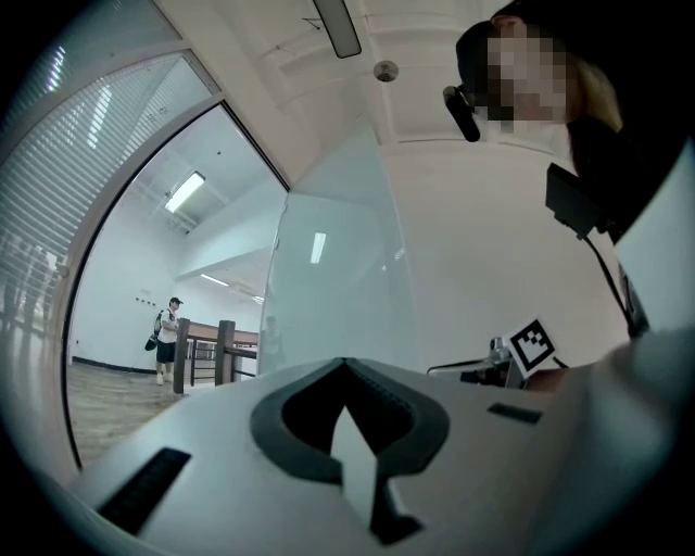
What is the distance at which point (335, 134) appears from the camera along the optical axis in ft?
6.325

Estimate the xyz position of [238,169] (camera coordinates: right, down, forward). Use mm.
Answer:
(-1863, -1872, 2233)

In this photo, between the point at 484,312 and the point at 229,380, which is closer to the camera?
the point at 484,312

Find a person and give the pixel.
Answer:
(165, 331)

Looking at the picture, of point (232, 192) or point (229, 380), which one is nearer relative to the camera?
point (229, 380)

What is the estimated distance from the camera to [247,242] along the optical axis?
2.035 meters

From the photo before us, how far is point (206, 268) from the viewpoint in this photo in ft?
7.498

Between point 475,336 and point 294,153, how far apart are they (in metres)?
2.149

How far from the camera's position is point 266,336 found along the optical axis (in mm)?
872

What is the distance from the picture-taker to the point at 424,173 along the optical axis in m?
1.480

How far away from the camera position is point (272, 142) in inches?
40.31

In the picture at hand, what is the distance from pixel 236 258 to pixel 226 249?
348mm

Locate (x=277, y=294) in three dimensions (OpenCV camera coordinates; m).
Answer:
(-0.400, 0.102, 0.913)

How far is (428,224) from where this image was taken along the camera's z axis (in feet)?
4.055

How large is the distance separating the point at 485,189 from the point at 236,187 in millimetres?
3751

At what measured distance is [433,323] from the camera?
3.178 feet

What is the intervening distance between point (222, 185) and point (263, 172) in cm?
86.7

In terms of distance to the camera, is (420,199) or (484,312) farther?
(420,199)
